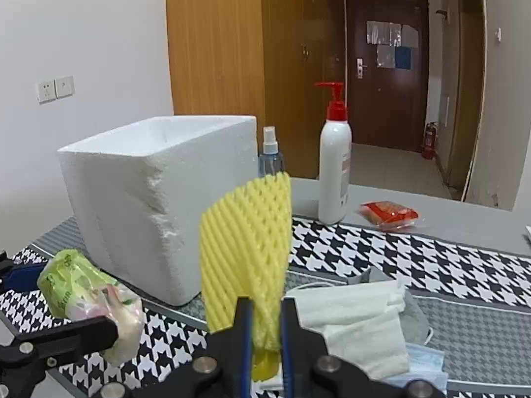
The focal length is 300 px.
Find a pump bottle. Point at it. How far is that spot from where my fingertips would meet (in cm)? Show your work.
Where the fingertips would meet: pixel (267, 311), depth ≈ 12.9 cm
Pump bottle: pixel (334, 169), depth ≈ 39.0 cm
Forward = object depth - fingertip depth = 39.0 - 12.9 = 26.1 cm
Right of the fingertips ≈ 9.1 cm
Down from the fingertips ≈ -11.5 cm
Distance = √(forward² + right² + down²) = √(26.1² + 9.1² + (-11.5)²) = 29.9 cm
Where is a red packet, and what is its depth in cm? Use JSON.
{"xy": [390, 213], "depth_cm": 40.7}
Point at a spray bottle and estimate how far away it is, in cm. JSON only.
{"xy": [271, 149], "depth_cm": 45.0}
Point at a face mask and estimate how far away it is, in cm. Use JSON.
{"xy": [363, 326], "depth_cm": 19.0}
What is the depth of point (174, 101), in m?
1.607
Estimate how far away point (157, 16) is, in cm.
128.1
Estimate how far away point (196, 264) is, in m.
0.296
